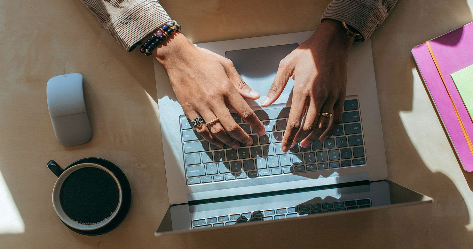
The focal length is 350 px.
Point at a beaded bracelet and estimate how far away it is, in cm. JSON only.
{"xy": [159, 37], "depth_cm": 51.4}
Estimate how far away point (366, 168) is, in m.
0.523
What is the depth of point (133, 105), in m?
0.546
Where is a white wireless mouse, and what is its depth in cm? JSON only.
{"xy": [67, 109], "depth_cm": 51.5}
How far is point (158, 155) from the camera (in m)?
0.542
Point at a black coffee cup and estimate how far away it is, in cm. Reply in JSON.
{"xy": [90, 195], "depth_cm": 50.7}
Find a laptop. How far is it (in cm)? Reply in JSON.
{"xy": [264, 161], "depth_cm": 51.7}
